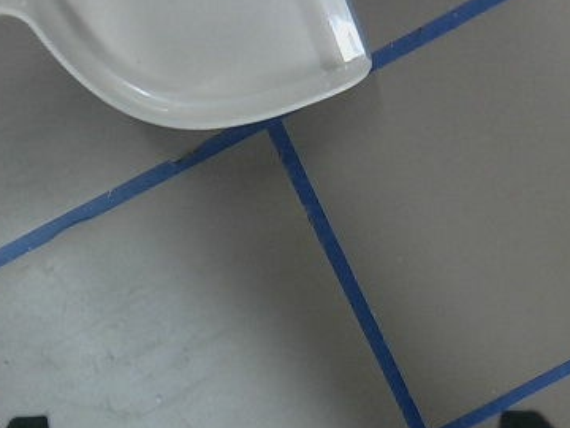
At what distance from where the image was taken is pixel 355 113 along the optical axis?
44.9 cm

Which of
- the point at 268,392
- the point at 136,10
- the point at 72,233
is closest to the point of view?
the point at 136,10

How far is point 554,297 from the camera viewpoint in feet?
1.578

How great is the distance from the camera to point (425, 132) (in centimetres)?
45.8

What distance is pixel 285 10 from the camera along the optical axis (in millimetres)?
407

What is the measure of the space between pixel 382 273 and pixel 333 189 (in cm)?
6.1

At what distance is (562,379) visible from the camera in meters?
0.486

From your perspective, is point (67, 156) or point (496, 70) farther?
point (496, 70)

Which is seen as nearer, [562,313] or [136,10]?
[136,10]

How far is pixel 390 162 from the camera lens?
456mm

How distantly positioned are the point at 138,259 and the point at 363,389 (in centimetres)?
16.3

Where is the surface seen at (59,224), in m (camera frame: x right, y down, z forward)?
(-0.132, 0.006, 0.420)

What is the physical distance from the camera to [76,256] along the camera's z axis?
42.4 cm

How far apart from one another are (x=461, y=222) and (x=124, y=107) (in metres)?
0.219

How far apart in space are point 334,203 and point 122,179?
128 mm

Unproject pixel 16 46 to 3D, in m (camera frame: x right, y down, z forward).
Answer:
(-0.152, -0.095, 0.410)

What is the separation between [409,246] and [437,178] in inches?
1.77

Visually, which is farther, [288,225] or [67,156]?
[288,225]

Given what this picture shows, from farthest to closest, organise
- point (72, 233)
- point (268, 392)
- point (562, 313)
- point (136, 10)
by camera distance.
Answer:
point (562, 313)
point (268, 392)
point (72, 233)
point (136, 10)

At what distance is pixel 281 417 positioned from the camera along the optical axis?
453 mm

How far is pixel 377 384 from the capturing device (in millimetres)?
463

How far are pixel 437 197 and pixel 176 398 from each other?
0.665 ft

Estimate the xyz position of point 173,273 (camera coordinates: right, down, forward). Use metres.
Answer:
(-0.067, 0.036, 0.434)
